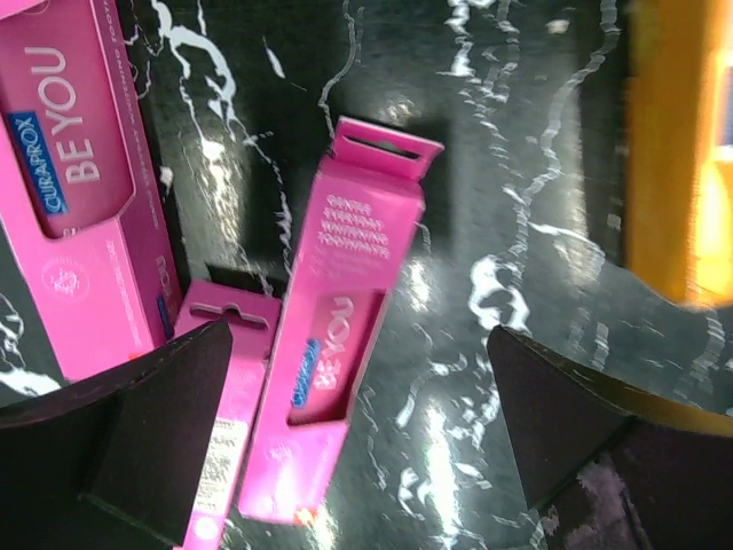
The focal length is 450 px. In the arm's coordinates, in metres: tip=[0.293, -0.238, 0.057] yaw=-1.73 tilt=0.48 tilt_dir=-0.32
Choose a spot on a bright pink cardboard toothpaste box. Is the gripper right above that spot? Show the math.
Bright pink cardboard toothpaste box: pixel (80, 205)
Going straight down, the gripper lands at: (357, 301)
Offset right in the picture ≈ -0.093 m
Offset up in the picture ≈ 0.041 m
Picture right, in the arm's axes = (cos(yaw), sin(yaw)) = (cos(-1.73), sin(-1.73)) = (-0.159, -0.987)
Picture up, in the arm's axes = (-sin(yaw), cos(yaw)) = (0.987, -0.159)
Move = offset right * picture right + offset up * picture up = -0.093 * (-0.159, -0.987) + 0.041 * (0.987, -0.159) = (0.055, 0.085) m
New position = tip + move = (0.293, -0.238) + (0.055, 0.085) = (0.348, -0.153) m
Length of the move = sqrt(0.055^2 + 0.085^2) = 0.101 m
Lined up (within 0.02 m)? 0.101 >= 0.02, so no
